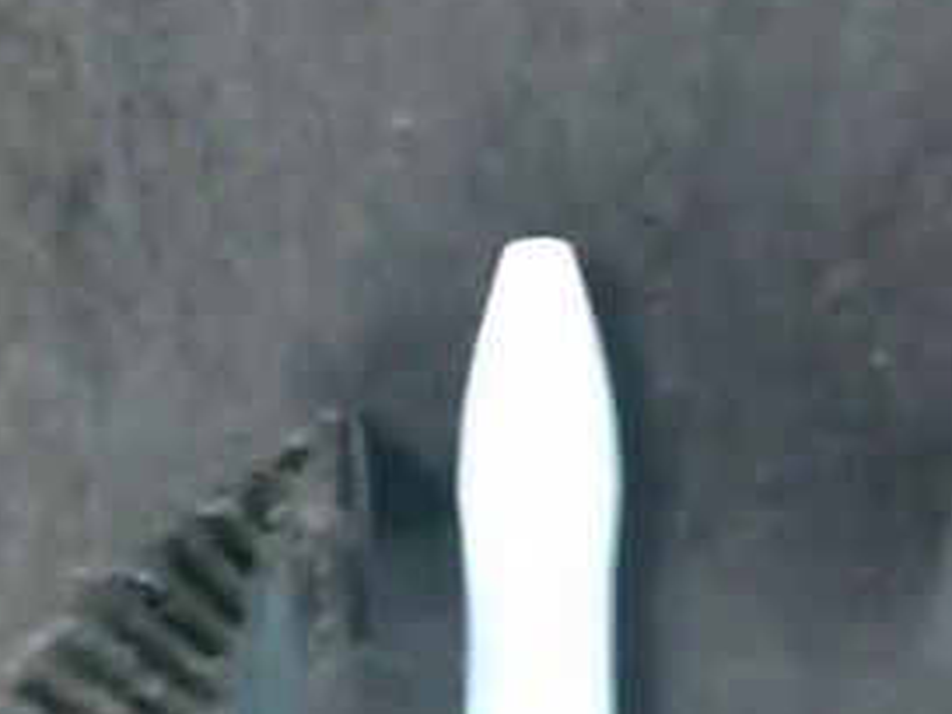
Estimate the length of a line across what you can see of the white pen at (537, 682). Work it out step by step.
Actual size ≈ 1.1 cm
Opposite edges: (463, 682), (614, 682)
Size in the image = 614 − 463 = 151 px
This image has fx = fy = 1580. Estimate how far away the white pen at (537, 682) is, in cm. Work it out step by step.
Distance from the camera = focal length × actual size ÷ size in the image = 1580 × 1.1 ÷ 151 = 11.5 cm
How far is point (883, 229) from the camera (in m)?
0.115
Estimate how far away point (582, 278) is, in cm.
11.7
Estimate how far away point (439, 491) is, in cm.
12.0
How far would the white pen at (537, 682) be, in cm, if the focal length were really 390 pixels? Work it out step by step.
Distance from the camera = focal length × actual size ÷ size in the image = 390 × 1.1 ÷ 151 = 2.8 cm
